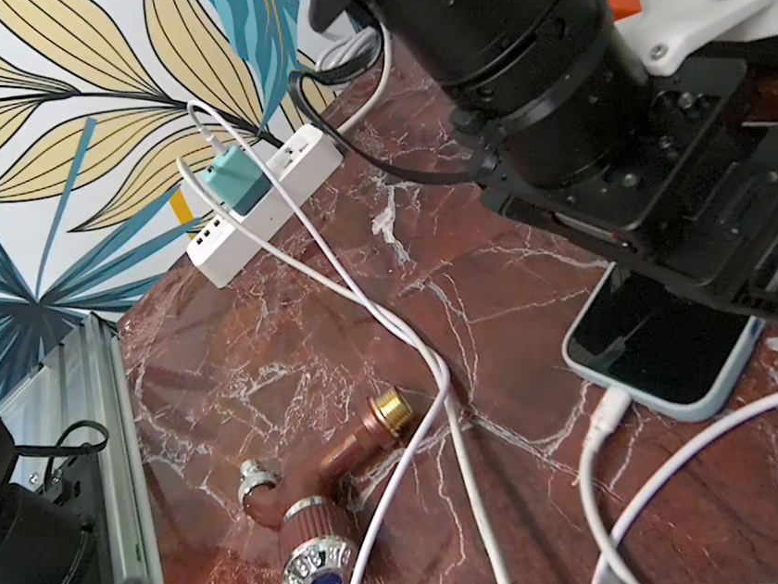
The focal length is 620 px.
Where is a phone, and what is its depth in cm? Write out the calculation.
Pixel: (655, 345)
Edge pixels: (578, 317), (738, 376)
Size in pixels = √((738 − 578)² + (376 − 317)²) = 171 px
True size ≈ 7.2 cm
Depth = focal length × true size ÷ size in pixels = 620 × 7.2 ÷ 171 = 26.1 cm
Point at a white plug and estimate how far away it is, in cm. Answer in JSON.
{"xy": [303, 163], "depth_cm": 55.6}
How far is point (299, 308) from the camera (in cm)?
46.9
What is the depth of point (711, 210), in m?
0.210
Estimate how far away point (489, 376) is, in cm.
33.1
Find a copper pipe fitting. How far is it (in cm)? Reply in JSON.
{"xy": [291, 503], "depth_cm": 32.6}
